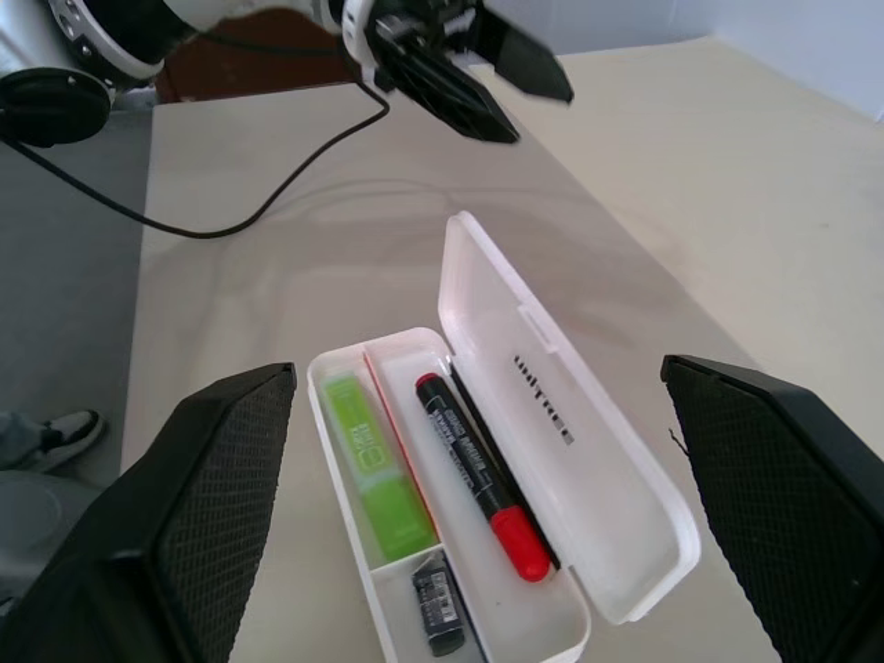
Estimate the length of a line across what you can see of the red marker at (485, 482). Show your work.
Actual size ≈ 12.8 cm
Endpoints: (422, 377), (542, 578)
Size in pixels = √((542 − 422)² + (578 − 377)²) = 234 px
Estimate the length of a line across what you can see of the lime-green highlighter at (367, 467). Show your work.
Actual size ≈ 2.5 cm
Endpoints: (352, 474), (394, 456)
Size in pixels = √((394 − 352)² + (474 − 456)²) = 46 px
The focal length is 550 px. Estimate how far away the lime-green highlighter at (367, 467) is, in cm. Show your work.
Depth = focal length × actual size / size in pixels = 550 × 2.5 / 46 = 29.9 cm
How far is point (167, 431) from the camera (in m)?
0.069
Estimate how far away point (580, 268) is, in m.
0.421
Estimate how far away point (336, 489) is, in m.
0.297
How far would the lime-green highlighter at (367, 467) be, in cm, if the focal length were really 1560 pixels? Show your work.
Depth = focal length × actual size / size in pixels = 1560 × 2.5 / 46 = 84.8 cm
